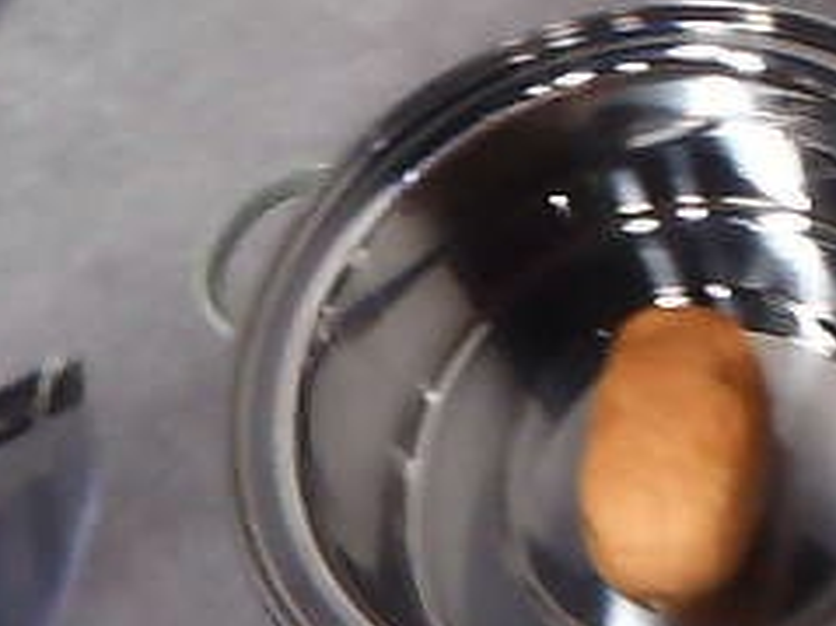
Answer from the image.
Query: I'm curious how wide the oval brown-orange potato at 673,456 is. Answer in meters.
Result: approx. 0.055 meters
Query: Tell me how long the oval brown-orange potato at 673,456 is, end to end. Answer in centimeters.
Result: approx. 8.7 centimeters
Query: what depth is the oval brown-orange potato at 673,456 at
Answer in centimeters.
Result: approx. 44.4 centimeters
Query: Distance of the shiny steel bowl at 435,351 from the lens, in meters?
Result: approx. 0.535 meters
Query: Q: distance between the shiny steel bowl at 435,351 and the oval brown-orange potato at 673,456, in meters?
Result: approx. 0.122 meters
